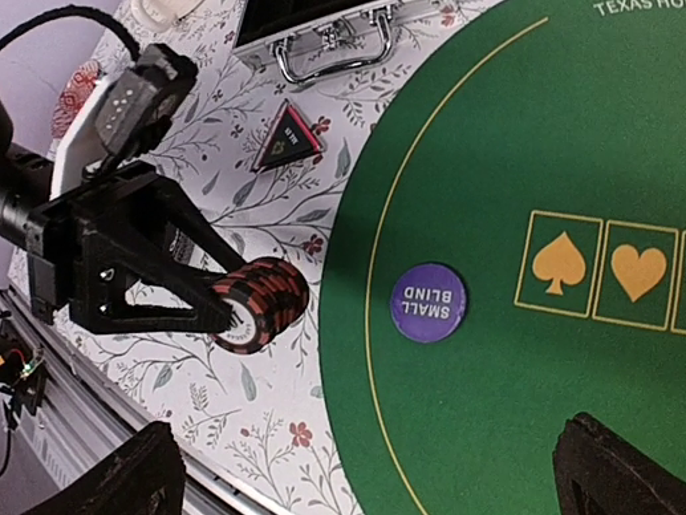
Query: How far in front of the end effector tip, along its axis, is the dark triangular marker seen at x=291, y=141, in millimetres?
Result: I'd say 280mm.
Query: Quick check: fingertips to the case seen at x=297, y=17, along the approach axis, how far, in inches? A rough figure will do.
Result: About 13in.
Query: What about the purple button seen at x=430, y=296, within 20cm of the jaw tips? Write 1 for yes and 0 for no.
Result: 1
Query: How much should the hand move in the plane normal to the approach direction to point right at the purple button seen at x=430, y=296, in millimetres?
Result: To line the gripper up with the purple button seen at x=430, y=296 in its own frame, it should move 39mm to the right and 65mm down.
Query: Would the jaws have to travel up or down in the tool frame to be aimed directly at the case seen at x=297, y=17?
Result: To aim directly at the case seen at x=297, y=17, the end effector must shift, in its own frame, up.
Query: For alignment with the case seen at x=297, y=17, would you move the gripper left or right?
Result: From what I can see, left.
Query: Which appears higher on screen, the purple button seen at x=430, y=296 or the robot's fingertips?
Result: The purple button seen at x=430, y=296 is higher in the shot.
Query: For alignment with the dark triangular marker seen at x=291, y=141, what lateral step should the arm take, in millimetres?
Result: For the dark triangular marker seen at x=291, y=141: 57mm to the left.
